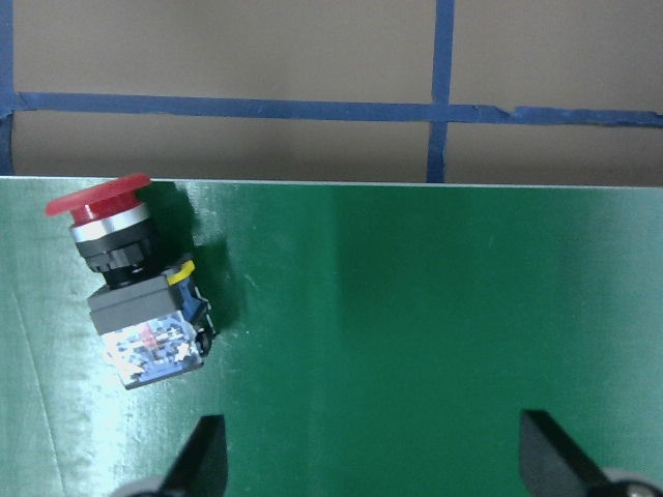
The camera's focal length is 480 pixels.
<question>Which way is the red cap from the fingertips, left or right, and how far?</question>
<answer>Something like 10.0 centimetres left.</answer>
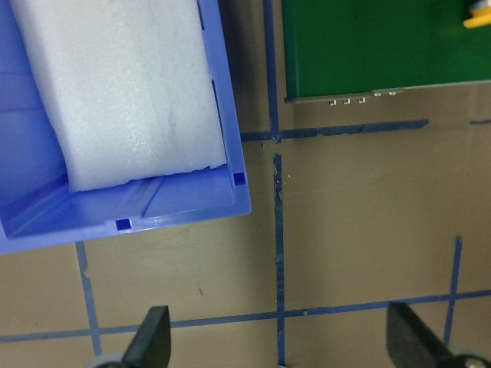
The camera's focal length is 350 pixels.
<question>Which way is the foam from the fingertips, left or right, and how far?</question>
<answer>Something like 13.7 centimetres left.</answer>
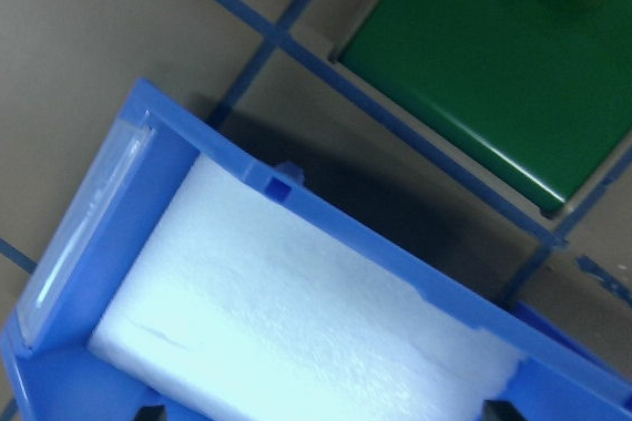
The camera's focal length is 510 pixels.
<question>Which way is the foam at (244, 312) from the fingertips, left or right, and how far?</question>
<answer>Something like 3.7 centimetres left.</answer>
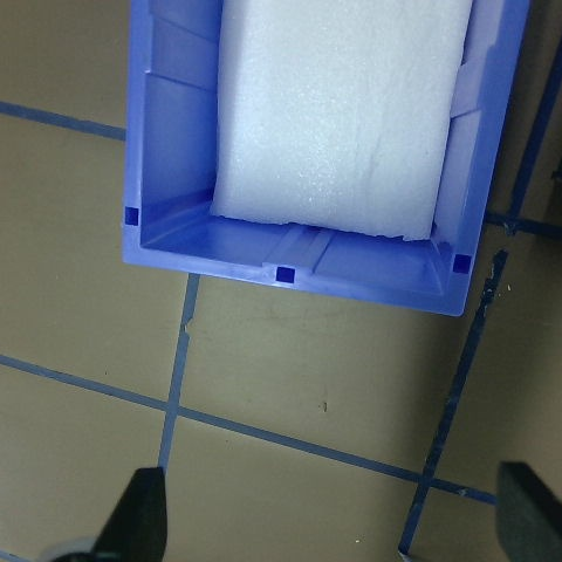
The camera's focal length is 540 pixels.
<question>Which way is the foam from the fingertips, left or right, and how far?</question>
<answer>Something like 2.4 centimetres right.</answer>
